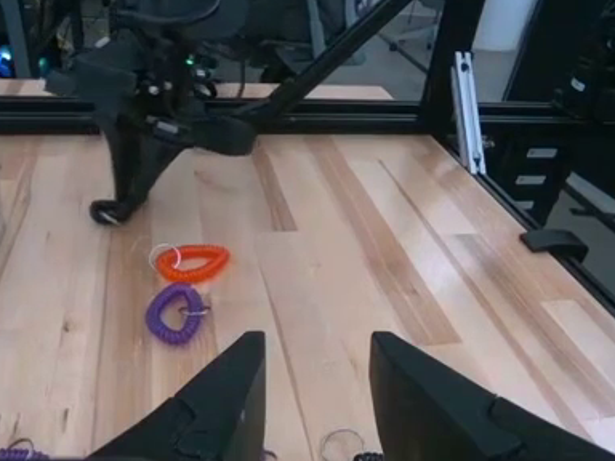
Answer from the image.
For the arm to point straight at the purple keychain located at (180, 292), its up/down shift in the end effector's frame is 9.8 centimeters down.
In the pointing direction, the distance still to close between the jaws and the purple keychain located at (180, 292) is 27.0 centimeters.
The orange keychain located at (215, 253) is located 33.4 centimeters from the end effector's fingertips.
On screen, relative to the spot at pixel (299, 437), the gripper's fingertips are higher.
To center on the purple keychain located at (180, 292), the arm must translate left.
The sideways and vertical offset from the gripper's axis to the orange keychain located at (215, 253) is 6.1 centimeters left and 8.3 centimeters down.
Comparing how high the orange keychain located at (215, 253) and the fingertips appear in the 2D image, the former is higher.
